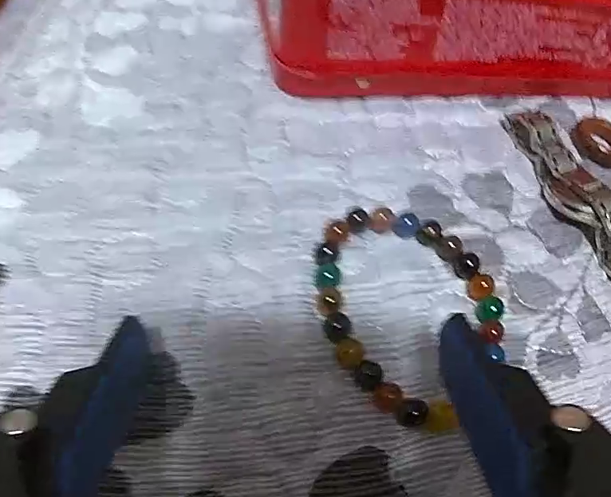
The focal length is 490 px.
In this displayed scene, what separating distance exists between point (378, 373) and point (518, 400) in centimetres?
4.7

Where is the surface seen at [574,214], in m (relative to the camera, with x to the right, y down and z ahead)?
(0.098, -0.010, 0.160)

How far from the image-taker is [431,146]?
0.593 ft

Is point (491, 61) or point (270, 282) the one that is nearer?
point (270, 282)

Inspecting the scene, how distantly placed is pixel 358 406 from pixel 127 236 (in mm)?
85

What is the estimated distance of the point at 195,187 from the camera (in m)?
0.160

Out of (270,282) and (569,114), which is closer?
(270,282)

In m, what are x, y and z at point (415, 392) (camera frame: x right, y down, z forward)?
(0.029, 0.039, 0.127)

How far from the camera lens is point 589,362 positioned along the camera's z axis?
0.436ft

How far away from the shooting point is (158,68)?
0.637 feet

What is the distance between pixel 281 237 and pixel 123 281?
1.97 inches

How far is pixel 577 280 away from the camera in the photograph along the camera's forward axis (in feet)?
0.492

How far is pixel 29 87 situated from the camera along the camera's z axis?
182 mm

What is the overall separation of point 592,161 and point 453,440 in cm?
13.9

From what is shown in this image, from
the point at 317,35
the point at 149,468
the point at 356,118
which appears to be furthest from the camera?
the point at 356,118

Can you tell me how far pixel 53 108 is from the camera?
17.6 cm

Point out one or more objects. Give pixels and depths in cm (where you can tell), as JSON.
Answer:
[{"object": "silver metal watch", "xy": [586, 199], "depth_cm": 15.8}, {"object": "red tin box", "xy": [452, 0], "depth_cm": 15.7}, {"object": "multicoloured bead bracelet", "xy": [401, 314]}, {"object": "brown ring", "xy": [601, 141]}]

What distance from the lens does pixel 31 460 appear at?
6.5 centimetres
